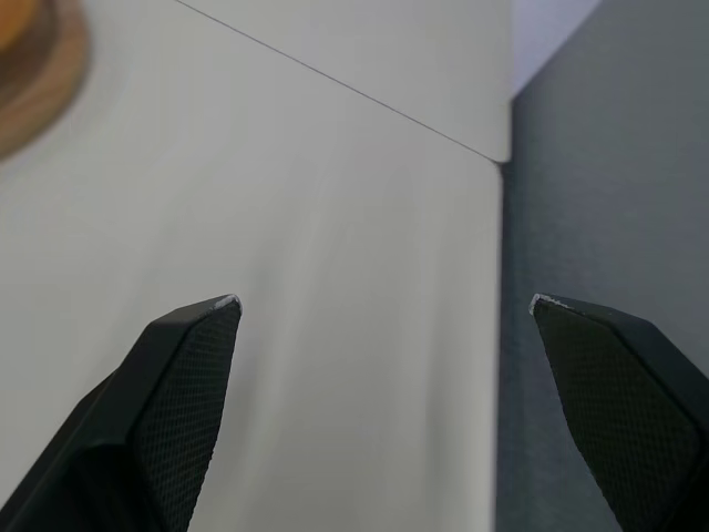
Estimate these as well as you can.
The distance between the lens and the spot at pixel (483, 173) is 304 millimetres.
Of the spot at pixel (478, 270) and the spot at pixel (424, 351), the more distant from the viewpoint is the spot at pixel (478, 270).
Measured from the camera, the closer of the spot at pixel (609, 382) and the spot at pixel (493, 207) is the spot at pixel (609, 382).
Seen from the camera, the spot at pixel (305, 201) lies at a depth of 224 millimetres.
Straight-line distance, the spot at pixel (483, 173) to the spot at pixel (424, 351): 147 millimetres.
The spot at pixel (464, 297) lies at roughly 251 millimetres from the camera.
